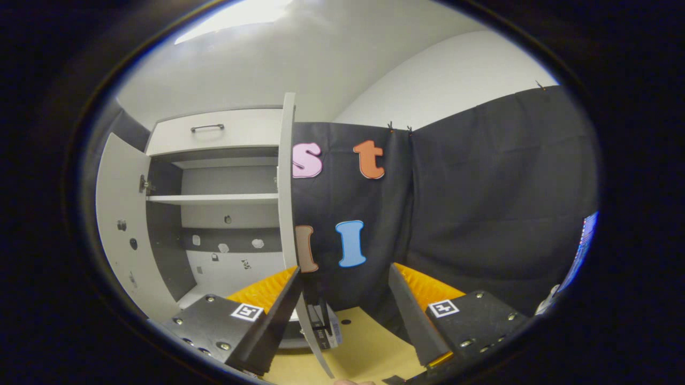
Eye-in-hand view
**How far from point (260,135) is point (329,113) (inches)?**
roughly 116.5in

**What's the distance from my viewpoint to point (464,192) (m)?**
About 0.654m.

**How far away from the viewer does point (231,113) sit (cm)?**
Roughly 41.9cm.

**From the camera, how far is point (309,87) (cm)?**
It's 208.0cm away.

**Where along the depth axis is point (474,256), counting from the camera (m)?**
Depth: 0.511m.

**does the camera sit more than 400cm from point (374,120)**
No

